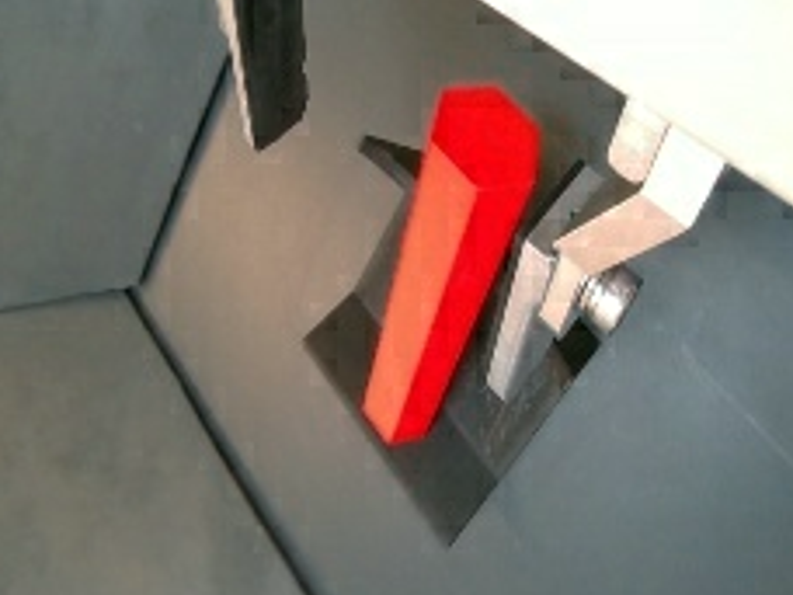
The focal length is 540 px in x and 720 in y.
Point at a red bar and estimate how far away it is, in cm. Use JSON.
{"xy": [481, 161], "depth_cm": 17.7}
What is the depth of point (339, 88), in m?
0.333
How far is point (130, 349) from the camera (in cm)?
43.6
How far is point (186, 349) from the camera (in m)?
0.425
